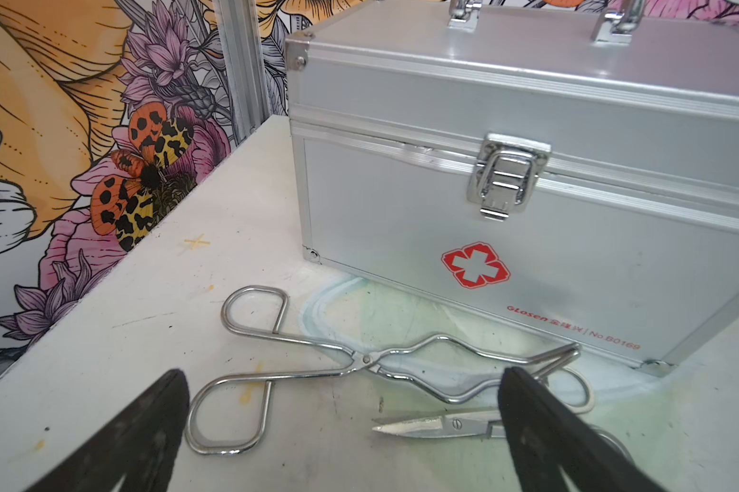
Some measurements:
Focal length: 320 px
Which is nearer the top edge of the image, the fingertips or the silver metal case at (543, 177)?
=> The silver metal case at (543, 177)
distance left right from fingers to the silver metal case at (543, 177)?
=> Right by 0.096m
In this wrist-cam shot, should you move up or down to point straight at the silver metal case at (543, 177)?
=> Up
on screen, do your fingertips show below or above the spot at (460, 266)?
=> Below
